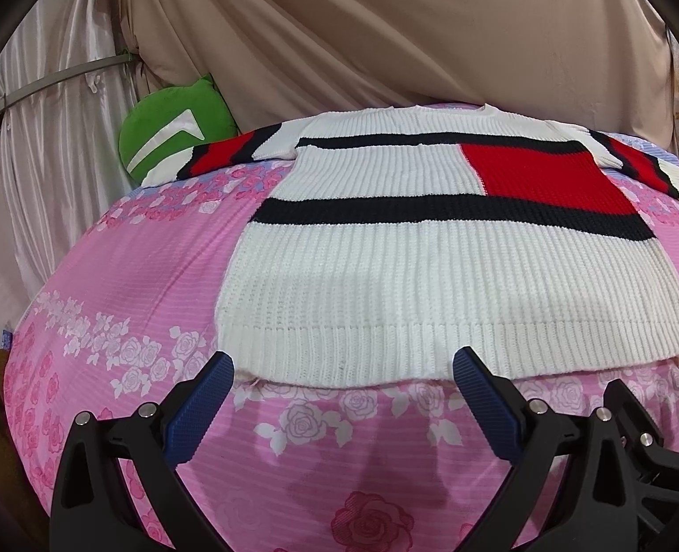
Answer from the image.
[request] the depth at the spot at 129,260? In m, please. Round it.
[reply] 0.25 metres
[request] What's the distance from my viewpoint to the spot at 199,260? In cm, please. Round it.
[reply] 21 centimetres
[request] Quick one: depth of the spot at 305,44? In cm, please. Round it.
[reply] 37 centimetres
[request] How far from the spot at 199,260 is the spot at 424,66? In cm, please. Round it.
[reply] 47 centimetres
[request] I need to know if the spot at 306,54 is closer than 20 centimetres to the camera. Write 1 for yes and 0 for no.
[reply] 0
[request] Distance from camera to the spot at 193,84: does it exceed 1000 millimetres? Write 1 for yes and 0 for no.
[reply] 0
